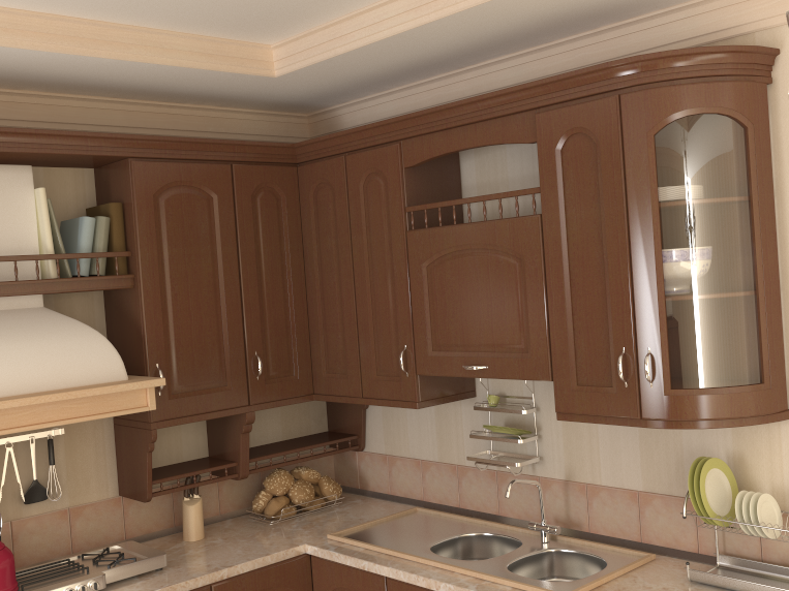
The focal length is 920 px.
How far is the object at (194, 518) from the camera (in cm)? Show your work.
Endpoints: (191, 496), (194, 541)
Physical size ~ 17.4 cm
Size in the image = sqrt((194 - 191)**2 + (541 - 496)**2) = 45 px
Depth = focal length * physical size / size in the image = 920 * 17.4 / 45 = 355.7 cm
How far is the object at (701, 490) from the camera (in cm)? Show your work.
Endpoints: (704, 457), (709, 523)
Physical size ~ 18.8 cm
Size in the image = sqrt((709 - 704)**2 + (523 - 457)**2) = 66 px
Depth = focal length * physical size / size in the image = 920 * 18.8 / 66 = 262.1 cm
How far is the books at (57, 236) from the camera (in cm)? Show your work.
Endpoints: (47, 196), (68, 277)
Physical size ~ 28.9 cm
Size in the image = sqrt((68 - 47)**2 + (277 - 196)**2) = 84 px
Depth = focal length * physical size / size in the image = 920 * 28.9 / 84 = 316.5 cm
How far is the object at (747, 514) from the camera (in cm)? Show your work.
Endpoints: (751, 491), (753, 535)
Physical size ~ 12.2 cm
Size in the image = sqrt((753 - 751)**2 + (535 - 491)**2) = 44 px
Depth = focal length * physical size / size in the image = 920 * 12.2 / 44 = 255.1 cm
